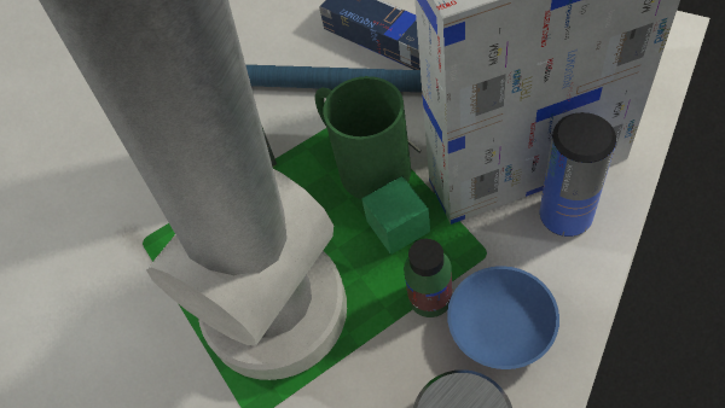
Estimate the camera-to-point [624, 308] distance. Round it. approximately 157 cm
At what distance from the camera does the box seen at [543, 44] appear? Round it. approximately 54 cm
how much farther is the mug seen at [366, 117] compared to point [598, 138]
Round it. approximately 15 cm
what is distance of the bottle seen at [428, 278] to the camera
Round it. approximately 61 cm
